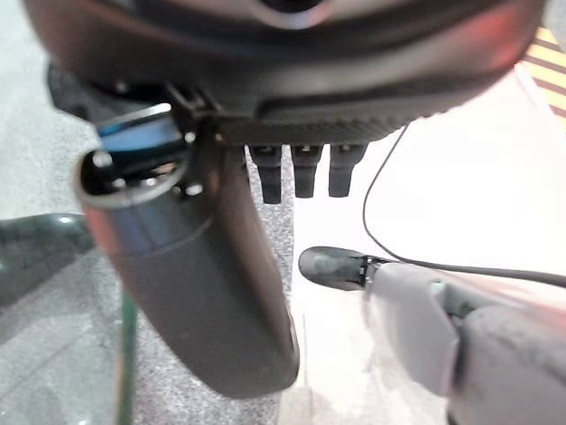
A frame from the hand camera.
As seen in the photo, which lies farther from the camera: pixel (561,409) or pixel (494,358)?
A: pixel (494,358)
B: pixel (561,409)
A: pixel (494,358)

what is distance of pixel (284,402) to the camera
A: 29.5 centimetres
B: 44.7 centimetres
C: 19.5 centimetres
B: 44.7 centimetres

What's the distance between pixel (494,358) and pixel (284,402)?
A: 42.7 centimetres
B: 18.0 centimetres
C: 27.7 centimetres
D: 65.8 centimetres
A: 42.7 centimetres

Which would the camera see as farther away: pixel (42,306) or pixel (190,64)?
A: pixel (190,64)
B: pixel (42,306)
B: pixel (42,306)

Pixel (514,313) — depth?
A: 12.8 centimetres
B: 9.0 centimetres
A: 12.8 centimetres

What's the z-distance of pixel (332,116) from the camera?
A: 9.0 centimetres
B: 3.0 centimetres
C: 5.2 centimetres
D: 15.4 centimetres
C: 5.2 centimetres

